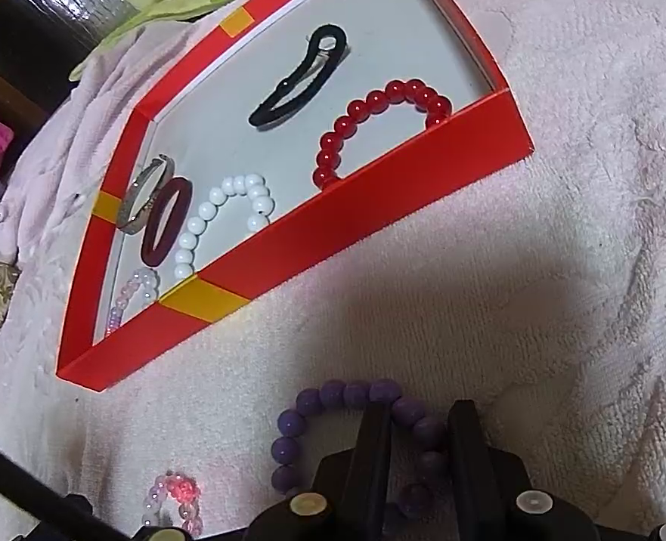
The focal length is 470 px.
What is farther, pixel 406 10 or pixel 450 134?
pixel 406 10

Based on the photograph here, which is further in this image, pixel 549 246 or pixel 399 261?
pixel 399 261

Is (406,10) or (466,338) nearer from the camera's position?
(466,338)

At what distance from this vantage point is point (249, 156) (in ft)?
0.796

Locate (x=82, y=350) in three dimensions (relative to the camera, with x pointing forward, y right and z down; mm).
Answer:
(255, -157, 46)

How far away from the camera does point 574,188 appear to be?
12.9 centimetres

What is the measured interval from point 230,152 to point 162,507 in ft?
0.620

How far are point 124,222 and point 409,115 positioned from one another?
231mm

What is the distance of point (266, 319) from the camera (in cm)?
18.3

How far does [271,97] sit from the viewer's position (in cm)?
24.7

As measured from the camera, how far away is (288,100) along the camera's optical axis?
245mm

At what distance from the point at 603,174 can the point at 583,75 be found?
0.174ft

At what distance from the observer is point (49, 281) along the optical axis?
0.446 metres

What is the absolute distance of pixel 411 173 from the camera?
0.145 m

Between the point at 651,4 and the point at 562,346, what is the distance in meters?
0.164

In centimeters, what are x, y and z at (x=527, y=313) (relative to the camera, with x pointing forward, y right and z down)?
(12.0, 5.4, 1.2)

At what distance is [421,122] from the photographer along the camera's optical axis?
17.6 centimetres
